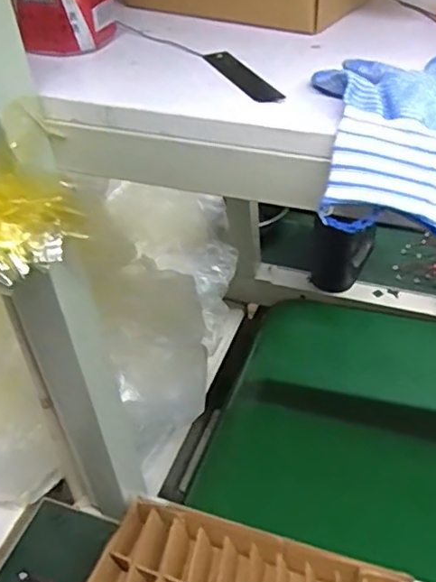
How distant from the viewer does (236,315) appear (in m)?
1.051

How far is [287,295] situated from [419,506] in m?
0.381

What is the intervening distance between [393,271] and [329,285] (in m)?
0.134

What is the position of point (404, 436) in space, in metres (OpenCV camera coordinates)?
(0.255, 0.197, 0.825)

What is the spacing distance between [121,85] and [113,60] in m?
0.020

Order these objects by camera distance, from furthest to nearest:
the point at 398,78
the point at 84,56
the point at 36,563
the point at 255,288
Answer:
the point at 255,288 → the point at 36,563 → the point at 84,56 → the point at 398,78

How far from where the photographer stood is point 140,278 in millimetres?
796

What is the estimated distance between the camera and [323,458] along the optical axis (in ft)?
2.814

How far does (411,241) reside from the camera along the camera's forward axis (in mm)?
1052

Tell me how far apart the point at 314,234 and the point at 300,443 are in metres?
0.344

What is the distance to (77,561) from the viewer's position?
27.59 inches

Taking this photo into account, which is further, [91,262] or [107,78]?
[91,262]

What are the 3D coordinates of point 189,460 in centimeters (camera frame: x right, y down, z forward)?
(-4.1, 24.3, 89.0)

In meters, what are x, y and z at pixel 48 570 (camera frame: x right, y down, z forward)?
(-0.185, 0.305, 0.694)

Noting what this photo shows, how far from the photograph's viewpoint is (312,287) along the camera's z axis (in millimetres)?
1010

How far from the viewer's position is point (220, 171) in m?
0.401

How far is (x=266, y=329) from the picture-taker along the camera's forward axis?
102.2 cm

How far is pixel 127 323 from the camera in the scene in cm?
76.2

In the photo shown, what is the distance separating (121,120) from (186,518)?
17.53 inches

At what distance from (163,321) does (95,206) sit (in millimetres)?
386

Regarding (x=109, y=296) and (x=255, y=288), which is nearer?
(x=109, y=296)

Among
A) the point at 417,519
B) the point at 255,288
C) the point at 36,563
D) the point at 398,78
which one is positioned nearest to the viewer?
the point at 398,78

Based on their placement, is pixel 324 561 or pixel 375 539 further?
pixel 375 539
